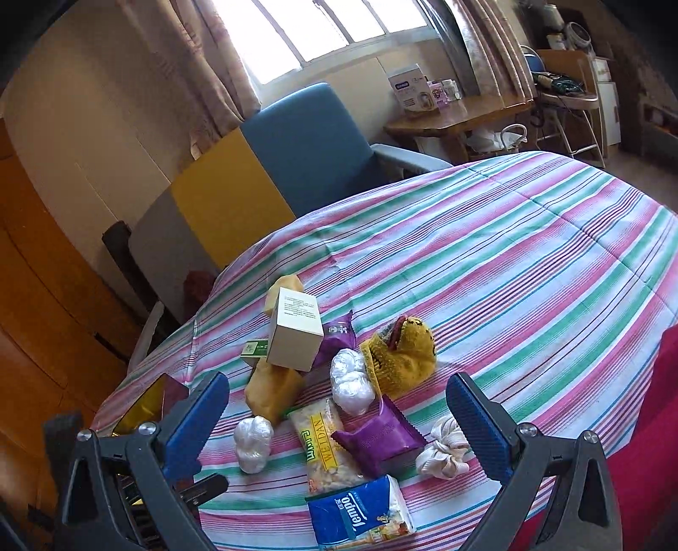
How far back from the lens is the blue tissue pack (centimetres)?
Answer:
13.7 centimeters
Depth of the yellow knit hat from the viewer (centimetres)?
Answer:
21.7 centimeters
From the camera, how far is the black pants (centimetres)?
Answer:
not in this picture
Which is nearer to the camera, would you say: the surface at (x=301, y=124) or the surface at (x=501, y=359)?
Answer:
the surface at (x=501, y=359)
